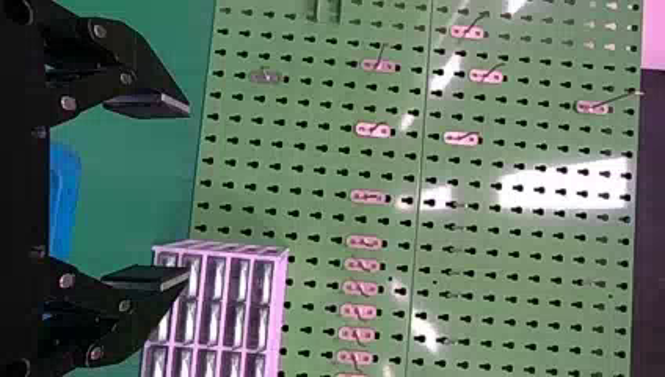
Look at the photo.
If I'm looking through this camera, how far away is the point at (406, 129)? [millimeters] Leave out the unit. 762
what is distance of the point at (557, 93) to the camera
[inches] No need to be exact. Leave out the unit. 30
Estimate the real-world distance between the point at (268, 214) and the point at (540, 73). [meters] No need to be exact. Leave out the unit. 0.70
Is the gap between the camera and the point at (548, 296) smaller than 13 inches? no
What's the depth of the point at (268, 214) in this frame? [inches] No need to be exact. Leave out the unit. 29
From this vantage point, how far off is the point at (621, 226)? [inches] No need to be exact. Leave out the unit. 30
